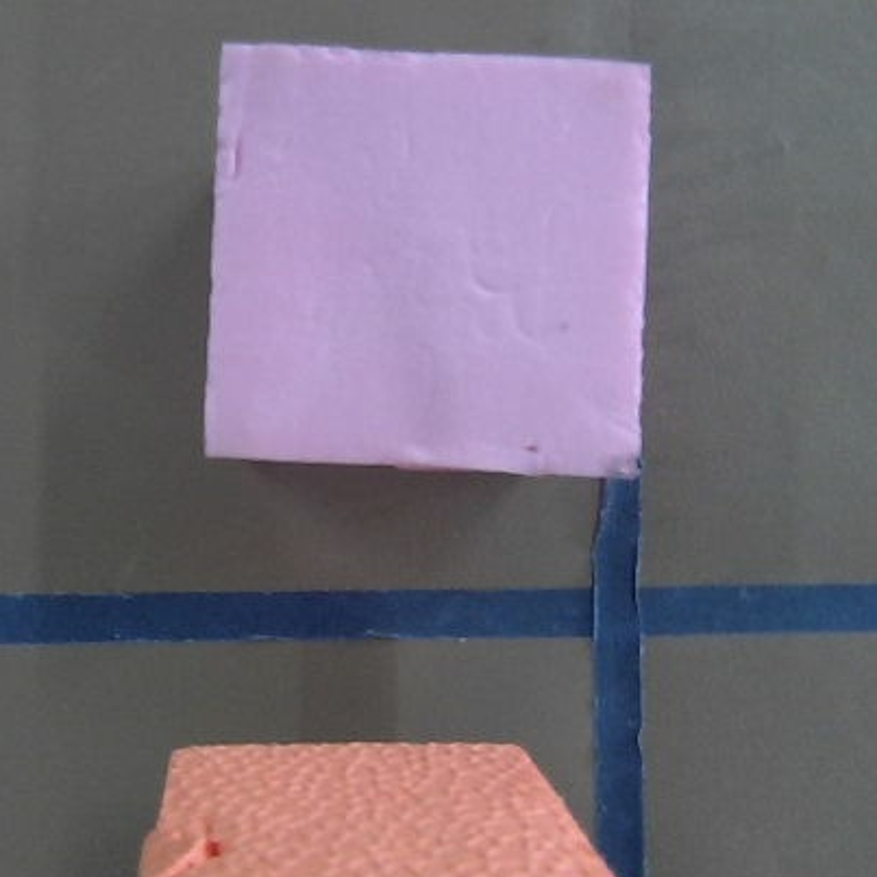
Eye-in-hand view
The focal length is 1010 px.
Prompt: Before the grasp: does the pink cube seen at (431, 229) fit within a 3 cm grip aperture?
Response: No

